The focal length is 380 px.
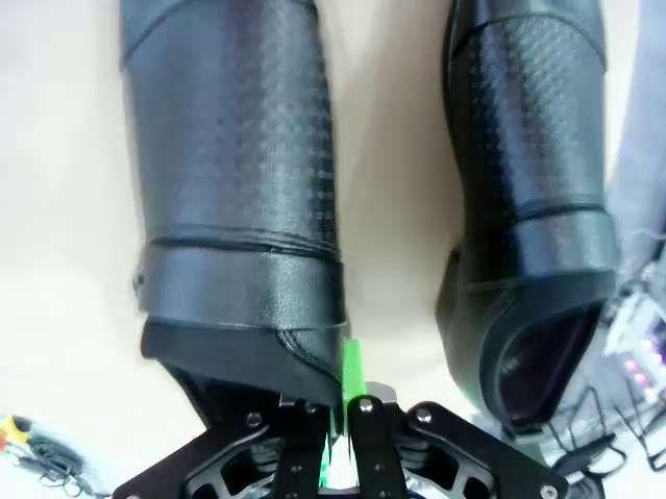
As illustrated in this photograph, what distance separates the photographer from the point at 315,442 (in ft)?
0.297

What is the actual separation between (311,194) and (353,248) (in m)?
0.110

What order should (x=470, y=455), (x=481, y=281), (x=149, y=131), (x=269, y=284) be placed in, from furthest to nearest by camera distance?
(x=481, y=281) → (x=149, y=131) → (x=269, y=284) → (x=470, y=455)

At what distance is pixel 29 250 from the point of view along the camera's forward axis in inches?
7.63

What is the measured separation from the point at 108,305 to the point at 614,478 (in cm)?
326.2

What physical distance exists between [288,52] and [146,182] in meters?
0.066

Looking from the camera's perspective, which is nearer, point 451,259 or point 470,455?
point 470,455

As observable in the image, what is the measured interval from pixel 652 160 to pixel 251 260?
1.835 metres

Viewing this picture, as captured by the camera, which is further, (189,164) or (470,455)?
(189,164)

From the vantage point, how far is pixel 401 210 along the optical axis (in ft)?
0.674

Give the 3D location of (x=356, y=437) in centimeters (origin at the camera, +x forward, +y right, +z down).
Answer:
(9.0, 0.6, 4.8)

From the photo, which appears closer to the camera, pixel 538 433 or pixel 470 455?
pixel 470 455

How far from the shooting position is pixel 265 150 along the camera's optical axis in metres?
0.107

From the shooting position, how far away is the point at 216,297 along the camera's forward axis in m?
0.100

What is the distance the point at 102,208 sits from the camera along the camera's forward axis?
0.611ft

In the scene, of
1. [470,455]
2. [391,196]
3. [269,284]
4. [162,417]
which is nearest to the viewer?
[470,455]

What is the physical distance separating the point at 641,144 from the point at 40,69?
1.784m

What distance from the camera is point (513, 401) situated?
18.0 centimetres

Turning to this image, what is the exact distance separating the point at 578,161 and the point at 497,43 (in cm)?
5.7

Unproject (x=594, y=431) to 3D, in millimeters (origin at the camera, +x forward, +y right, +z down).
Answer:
(2230, 2073, 1431)

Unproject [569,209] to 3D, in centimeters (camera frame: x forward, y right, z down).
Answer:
(12.5, 9.0, -1.6)

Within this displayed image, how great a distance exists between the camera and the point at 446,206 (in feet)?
0.676

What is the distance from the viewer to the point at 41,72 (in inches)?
5.38
